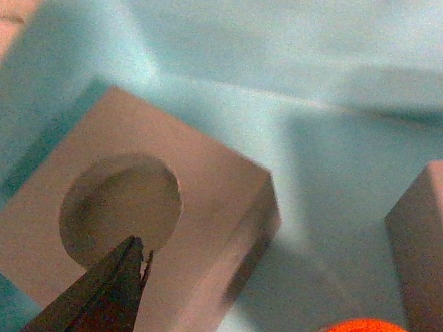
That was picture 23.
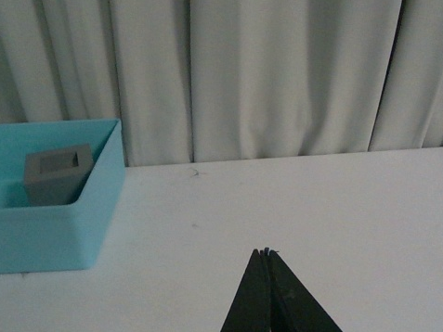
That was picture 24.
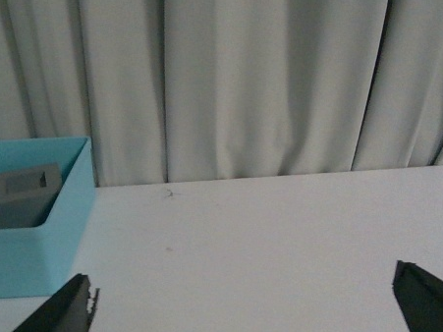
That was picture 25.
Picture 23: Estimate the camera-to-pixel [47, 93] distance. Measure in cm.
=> 22.4
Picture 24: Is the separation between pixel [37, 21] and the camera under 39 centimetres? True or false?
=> False.
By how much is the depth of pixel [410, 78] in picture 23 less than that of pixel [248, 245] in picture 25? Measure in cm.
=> 31.3
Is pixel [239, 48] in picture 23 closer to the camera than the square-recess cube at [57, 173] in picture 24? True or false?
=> True.
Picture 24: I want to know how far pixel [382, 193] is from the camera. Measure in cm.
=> 58.2
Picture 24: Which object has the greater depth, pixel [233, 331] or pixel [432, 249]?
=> pixel [432, 249]
